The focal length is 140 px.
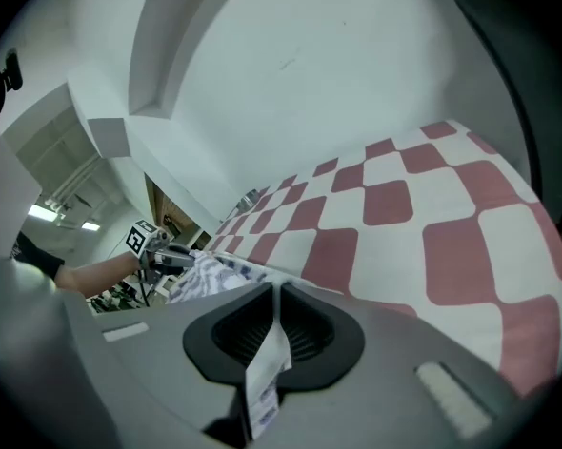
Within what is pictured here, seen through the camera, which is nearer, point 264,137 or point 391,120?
point 391,120

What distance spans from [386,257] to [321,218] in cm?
12.3

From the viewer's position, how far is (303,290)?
9.7 centimetres

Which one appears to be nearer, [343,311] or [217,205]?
[343,311]

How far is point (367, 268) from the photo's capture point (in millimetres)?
134

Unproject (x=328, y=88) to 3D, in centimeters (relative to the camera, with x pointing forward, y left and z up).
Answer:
(25.1, -11.7, 32.4)

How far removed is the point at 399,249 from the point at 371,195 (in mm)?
100

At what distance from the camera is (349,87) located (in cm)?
22.9

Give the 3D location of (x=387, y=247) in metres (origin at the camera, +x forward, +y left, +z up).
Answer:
(0.133, -0.112, -0.026)

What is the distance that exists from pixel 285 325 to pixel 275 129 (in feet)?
1.562

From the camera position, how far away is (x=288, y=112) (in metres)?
0.337

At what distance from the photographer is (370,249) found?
5.72 inches

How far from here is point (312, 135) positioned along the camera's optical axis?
36.4 cm

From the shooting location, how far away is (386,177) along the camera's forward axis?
0.635 feet

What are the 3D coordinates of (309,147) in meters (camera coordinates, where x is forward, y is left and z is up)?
(0.399, -0.088, 0.234)

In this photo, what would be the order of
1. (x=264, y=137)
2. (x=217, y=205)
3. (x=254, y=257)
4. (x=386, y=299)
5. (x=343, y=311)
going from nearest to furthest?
(x=343, y=311)
(x=386, y=299)
(x=254, y=257)
(x=264, y=137)
(x=217, y=205)

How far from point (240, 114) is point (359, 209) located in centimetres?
46.7

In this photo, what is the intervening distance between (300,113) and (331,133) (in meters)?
0.101

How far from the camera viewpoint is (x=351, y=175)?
10.13 inches

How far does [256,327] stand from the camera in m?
0.085

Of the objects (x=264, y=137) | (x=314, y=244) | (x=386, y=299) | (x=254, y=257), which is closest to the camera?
(x=386, y=299)

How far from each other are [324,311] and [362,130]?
1.346 ft

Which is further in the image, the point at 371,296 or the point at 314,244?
the point at 314,244
